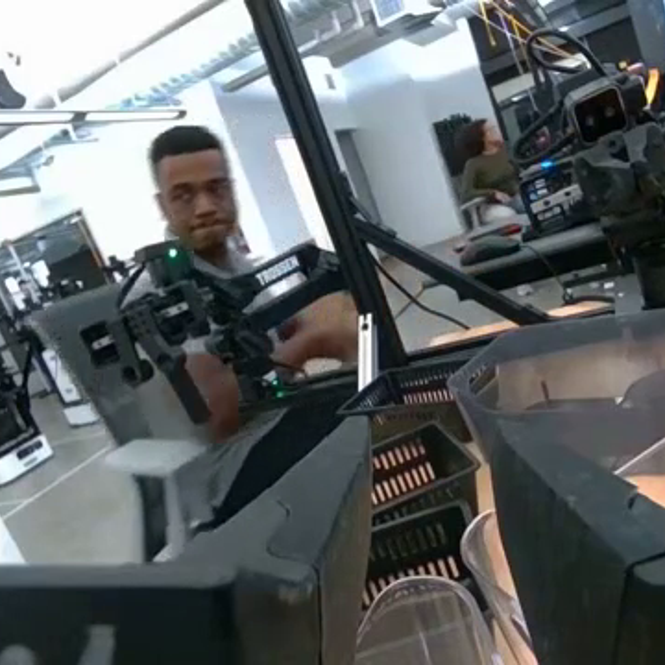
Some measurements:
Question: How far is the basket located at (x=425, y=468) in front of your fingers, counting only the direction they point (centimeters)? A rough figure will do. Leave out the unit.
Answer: 37

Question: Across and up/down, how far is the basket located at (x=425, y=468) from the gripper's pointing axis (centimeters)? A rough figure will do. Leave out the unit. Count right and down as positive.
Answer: [3, 25]

